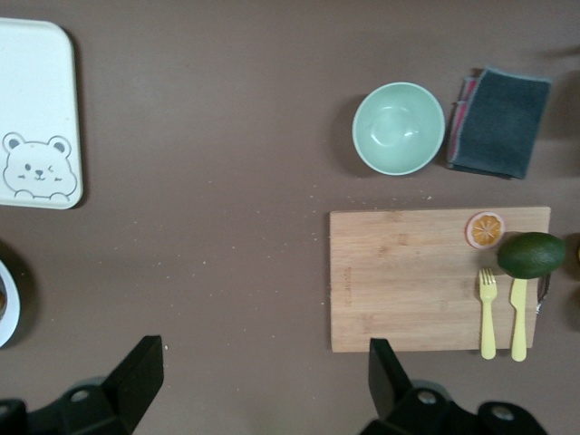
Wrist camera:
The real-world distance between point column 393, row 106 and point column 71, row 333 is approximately 646 mm.
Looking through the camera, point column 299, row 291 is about 573 mm away.
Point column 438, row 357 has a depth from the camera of 591 mm.
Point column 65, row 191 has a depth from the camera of 545 mm.
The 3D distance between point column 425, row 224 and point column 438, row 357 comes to 241 mm.
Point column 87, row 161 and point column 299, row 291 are 389 mm apart.
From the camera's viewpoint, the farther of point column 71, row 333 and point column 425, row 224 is point column 71, row 333.
